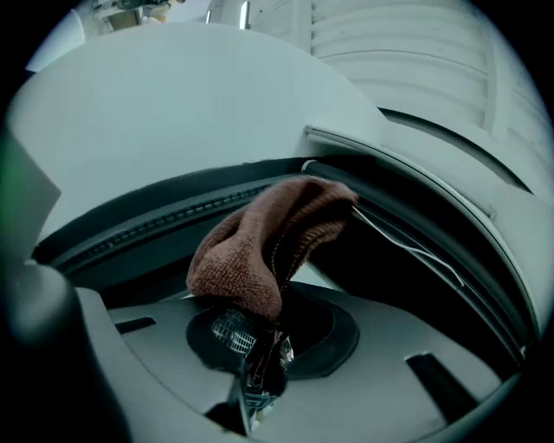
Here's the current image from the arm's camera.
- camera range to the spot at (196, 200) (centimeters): 18
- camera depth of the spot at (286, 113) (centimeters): 21
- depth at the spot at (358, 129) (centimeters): 38
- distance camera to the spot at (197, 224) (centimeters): 18
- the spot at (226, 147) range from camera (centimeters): 19
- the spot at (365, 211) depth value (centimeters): 19
